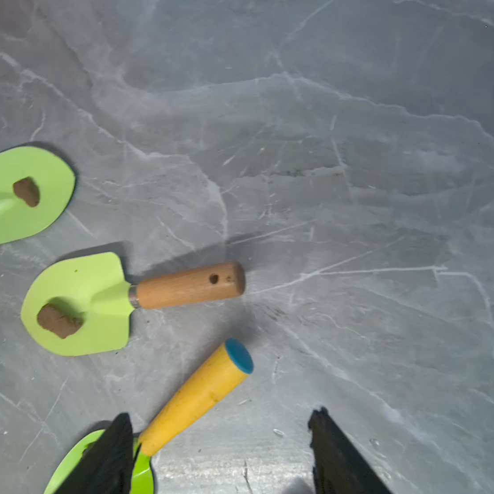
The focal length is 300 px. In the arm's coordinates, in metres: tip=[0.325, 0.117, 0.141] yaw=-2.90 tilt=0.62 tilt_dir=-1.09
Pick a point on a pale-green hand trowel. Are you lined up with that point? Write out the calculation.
Pale-green hand trowel: at (83, 299)
Where the gripper would land, going straight down: (249, 367)
Offset right in the picture: about -0.139 m
Offset up in the picture: about 0.038 m
Picture right, in the arm's axes = (cos(yaw), sin(yaw)) = (cos(-2.90), sin(-2.90)) = (-0.971, -0.239)
Picture up, in the arm's axes = (-sin(yaw), cos(yaw)) = (0.239, -0.971)
Move = offset right * picture right + offset up * picture up = -0.139 * (-0.971, -0.239) + 0.038 * (0.239, -0.971) = (0.144, -0.004) m
Target = tip + move = (0.325, 0.117) + (0.144, -0.004) = (0.469, 0.113) m
Length of the move = sqrt(0.144^2 + (-0.004)^2) = 0.144 m
Lined up (within 0.02 m)? 0.144 >= 0.02, so no
